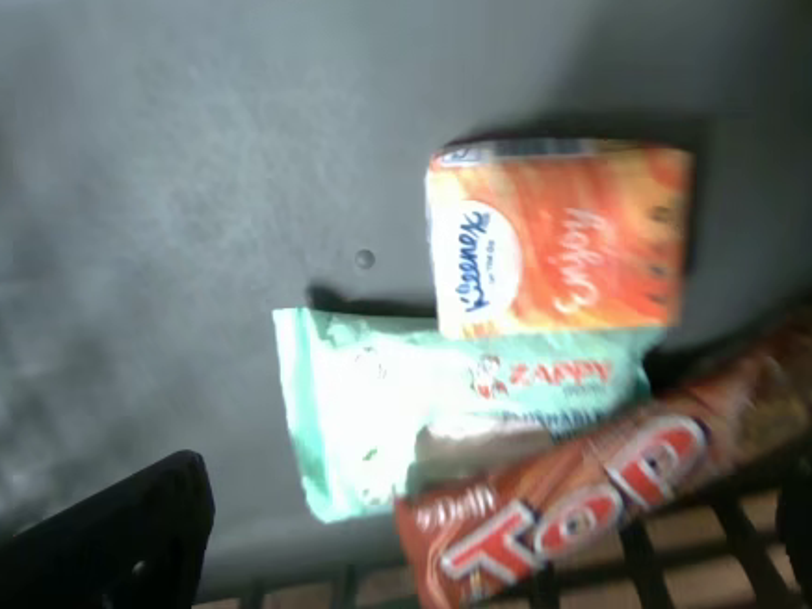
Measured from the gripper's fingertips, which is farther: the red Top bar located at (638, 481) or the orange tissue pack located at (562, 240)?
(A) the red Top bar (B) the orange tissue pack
A
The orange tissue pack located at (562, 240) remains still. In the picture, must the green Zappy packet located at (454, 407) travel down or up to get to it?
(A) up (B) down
A
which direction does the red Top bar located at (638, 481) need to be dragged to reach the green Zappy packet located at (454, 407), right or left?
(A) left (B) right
A
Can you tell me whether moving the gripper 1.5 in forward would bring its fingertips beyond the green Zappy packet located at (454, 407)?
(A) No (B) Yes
A
